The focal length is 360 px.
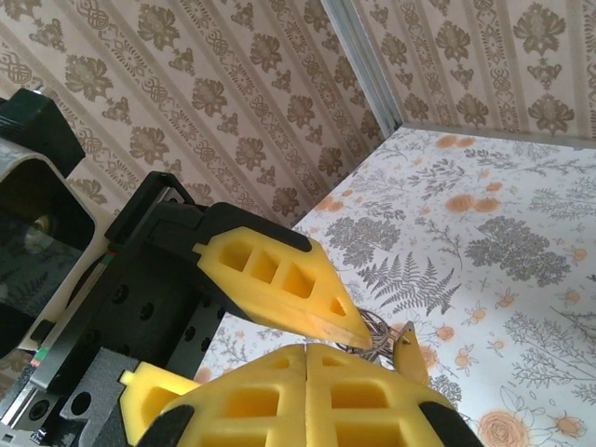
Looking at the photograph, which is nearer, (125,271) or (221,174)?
(125,271)

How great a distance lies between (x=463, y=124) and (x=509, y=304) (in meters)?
0.439

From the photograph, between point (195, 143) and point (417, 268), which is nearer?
point (417, 268)

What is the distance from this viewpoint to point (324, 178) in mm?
851

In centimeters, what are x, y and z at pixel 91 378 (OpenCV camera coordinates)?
(-6.3, 4.6, 10.8)

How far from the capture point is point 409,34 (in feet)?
2.206

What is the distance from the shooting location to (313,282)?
4.99 inches

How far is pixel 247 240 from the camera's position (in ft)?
0.417

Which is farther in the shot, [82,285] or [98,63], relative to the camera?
[98,63]

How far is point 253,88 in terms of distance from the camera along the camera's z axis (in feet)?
2.324

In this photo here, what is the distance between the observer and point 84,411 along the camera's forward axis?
10.8 centimetres

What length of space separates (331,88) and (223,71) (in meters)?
0.241

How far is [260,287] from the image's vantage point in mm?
120

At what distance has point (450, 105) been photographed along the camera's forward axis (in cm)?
72.2

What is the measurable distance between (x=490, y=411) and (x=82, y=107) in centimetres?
69.3

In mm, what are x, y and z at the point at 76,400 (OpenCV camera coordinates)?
(-66, 53, 106)

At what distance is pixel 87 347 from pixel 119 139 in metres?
0.594
